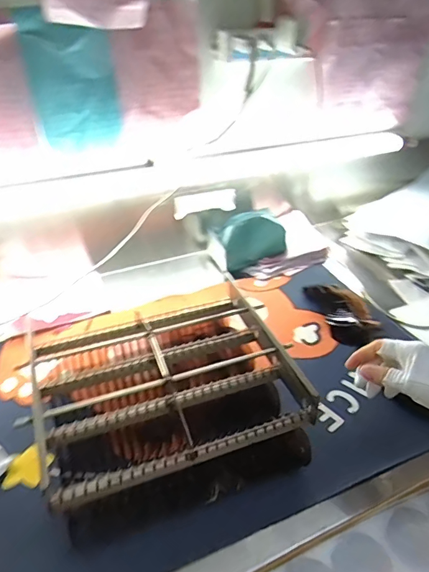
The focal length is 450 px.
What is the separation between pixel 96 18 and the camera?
2.097 ft

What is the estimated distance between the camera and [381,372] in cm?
48.6

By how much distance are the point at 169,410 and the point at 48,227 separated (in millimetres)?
504

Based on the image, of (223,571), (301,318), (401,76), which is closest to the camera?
(223,571)

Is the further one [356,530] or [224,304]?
[224,304]

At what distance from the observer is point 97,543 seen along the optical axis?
46.0 centimetres

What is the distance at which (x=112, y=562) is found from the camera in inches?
18.00

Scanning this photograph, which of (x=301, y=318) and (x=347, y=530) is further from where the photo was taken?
(x=301, y=318)

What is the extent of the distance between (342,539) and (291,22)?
0.729 meters

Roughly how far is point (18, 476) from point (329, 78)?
2.821 ft

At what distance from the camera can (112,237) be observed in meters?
0.915

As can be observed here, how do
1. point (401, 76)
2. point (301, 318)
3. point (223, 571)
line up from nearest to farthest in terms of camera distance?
point (223, 571) < point (301, 318) < point (401, 76)

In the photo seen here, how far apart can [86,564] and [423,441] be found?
0.443 metres

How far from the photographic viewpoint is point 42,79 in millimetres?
664

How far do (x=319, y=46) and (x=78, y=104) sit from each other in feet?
1.423

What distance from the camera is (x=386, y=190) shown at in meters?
1.224

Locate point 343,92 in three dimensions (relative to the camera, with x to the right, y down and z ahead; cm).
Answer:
(25.4, -38.2, 88.8)

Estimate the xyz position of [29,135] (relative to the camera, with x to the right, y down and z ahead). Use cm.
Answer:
(-28.4, -23.1, 69.3)

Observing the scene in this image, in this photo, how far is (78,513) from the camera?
45.6cm

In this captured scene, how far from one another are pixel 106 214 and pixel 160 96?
25.8 centimetres

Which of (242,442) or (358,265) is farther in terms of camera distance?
(358,265)

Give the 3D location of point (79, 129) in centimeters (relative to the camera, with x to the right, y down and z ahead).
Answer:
(-21.3, -24.8, 71.3)

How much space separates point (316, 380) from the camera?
2.210 feet
